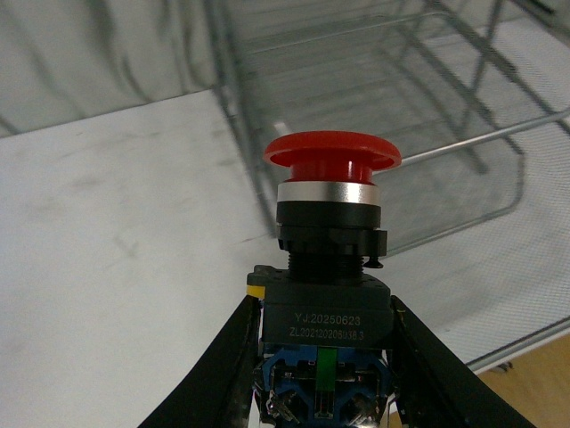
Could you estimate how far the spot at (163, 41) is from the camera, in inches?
approximately 17.0 in
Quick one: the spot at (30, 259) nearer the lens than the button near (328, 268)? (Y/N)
N
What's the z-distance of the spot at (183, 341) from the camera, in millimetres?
approximately 337 mm
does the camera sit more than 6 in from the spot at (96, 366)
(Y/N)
Y
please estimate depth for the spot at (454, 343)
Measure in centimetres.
approximately 33.4 cm
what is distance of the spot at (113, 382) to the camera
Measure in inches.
approximately 12.5 in
